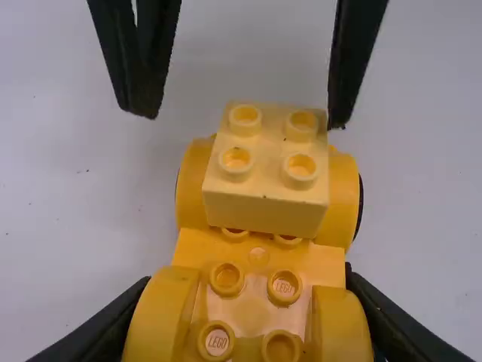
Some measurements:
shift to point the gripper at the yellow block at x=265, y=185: Right: 0.2 inches; up: 1.5 inches
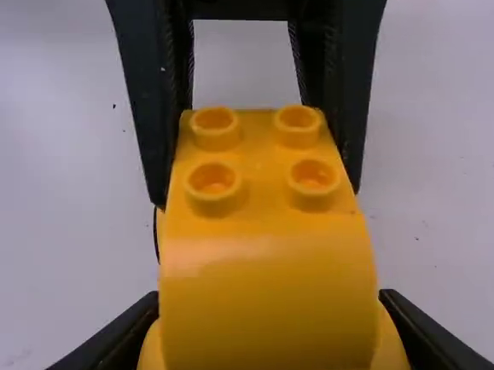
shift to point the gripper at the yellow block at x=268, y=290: Left: 0.1 inches; up: 1.4 inches
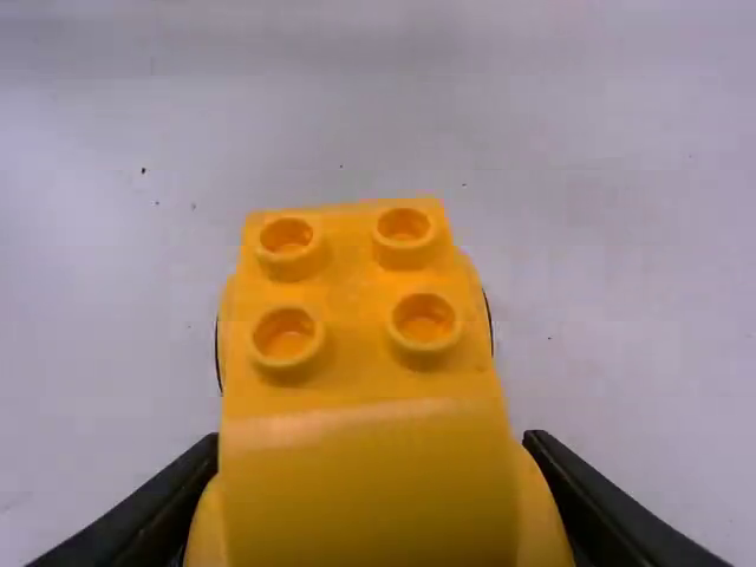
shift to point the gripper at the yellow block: Left: 0.1 inches; up: 1.3 inches
